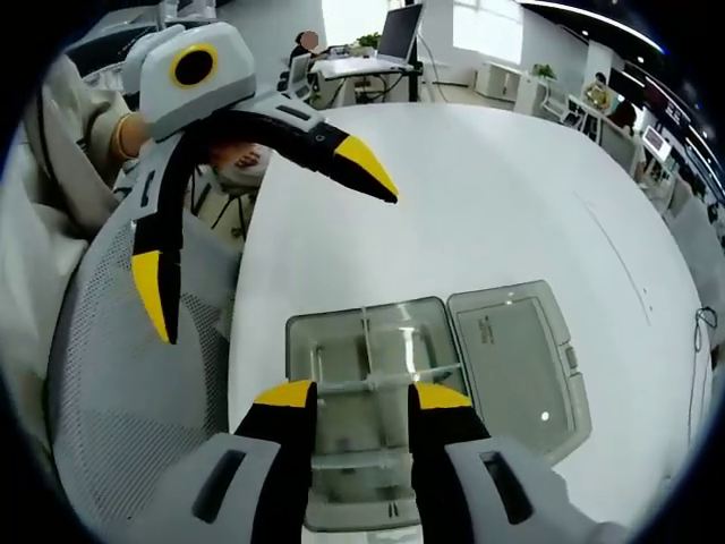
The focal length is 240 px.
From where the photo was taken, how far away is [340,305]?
0.22 m

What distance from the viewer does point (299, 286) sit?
0.24 metres

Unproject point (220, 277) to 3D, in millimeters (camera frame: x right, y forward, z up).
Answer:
(-168, 247, 0)

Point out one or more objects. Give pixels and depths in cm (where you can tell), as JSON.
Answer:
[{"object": "clear cross strip", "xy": [398, 381]}, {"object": "white tabletop", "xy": [510, 171], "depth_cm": 33.5}, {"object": "open clear plastic box", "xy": [296, 339]}, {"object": "clear upright divider strip", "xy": [363, 336]}]

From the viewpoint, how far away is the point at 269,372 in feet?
0.63

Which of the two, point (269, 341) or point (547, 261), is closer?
point (269, 341)

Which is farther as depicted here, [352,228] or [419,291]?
[352,228]

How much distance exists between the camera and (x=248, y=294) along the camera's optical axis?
0.24 m

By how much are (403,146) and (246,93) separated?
33.5cm

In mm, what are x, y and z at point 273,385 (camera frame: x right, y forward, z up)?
(-79, 184, -96)

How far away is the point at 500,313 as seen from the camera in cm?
17.7

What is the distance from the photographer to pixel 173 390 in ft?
0.54

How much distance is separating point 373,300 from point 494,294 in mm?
110

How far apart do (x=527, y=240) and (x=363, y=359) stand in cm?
24.4

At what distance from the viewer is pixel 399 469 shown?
0.14 meters

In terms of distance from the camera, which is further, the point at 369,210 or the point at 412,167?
the point at 412,167

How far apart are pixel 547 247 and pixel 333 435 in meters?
0.32

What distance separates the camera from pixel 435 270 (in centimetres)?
23.6
